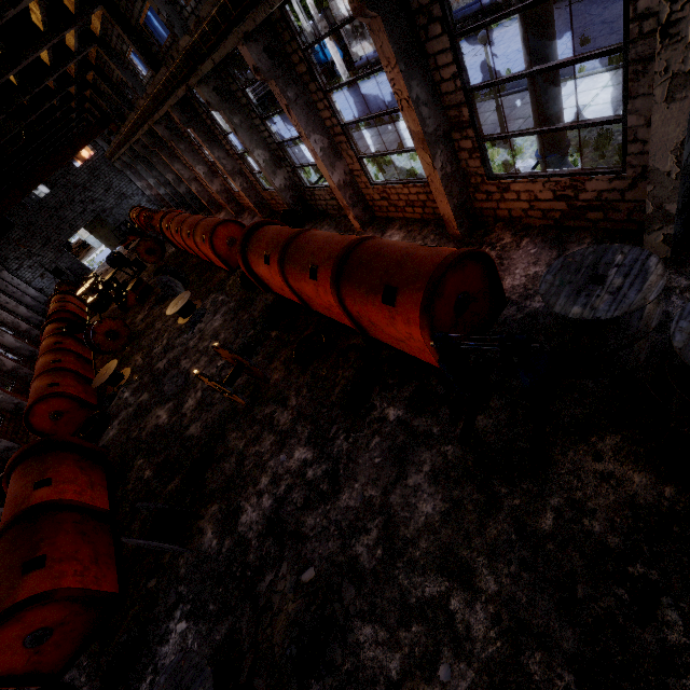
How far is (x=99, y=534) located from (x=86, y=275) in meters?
41.9

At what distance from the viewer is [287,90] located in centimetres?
995

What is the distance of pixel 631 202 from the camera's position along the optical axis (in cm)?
672

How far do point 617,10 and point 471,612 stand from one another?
2189cm

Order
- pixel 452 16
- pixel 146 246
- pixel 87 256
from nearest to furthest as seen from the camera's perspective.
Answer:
pixel 452 16 → pixel 146 246 → pixel 87 256

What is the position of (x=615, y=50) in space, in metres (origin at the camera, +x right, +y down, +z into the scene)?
(4.08, -4.45, 5.21)

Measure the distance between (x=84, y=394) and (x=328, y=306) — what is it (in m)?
13.7

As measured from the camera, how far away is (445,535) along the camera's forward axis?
5648 millimetres

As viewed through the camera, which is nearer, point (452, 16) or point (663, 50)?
point (663, 50)

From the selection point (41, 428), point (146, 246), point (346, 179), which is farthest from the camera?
point (146, 246)

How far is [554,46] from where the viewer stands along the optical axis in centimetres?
668

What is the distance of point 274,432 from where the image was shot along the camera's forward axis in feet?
30.0

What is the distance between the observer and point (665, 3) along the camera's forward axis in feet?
13.1

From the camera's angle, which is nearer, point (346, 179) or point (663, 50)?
point (663, 50)

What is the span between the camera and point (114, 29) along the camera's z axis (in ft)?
50.7

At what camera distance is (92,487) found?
10984 mm

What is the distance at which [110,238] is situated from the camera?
4228 centimetres

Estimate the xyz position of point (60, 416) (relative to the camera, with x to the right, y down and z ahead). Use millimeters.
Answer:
(-12454, 3143, 15125)

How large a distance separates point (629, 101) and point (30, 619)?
1483 cm

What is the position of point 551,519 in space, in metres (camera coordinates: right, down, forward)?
(3.04, 2.56, 5.08)

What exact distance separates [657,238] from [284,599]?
30.7 ft

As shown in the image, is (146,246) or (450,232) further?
(146,246)

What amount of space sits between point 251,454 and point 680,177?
10010 mm
